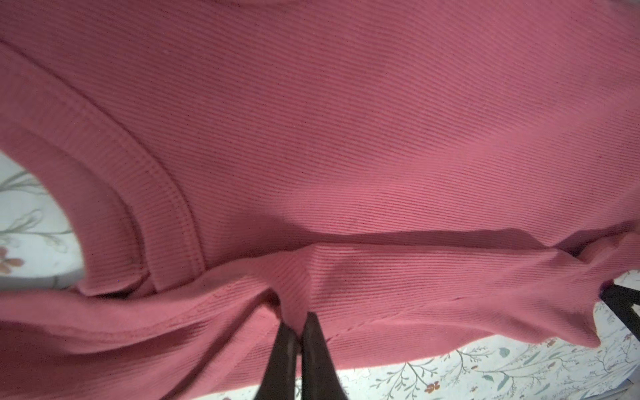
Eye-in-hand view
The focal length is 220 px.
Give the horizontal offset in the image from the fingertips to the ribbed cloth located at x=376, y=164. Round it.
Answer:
Roughly 3 cm to the right for the ribbed cloth.
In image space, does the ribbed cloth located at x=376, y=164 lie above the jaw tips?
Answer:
Yes.
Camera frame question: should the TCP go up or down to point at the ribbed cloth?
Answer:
Should be up.
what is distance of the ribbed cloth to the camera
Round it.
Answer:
The camera is 10 cm from the ribbed cloth.
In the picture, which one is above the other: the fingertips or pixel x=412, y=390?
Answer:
The fingertips appear above pixel x=412, y=390 in the picture.
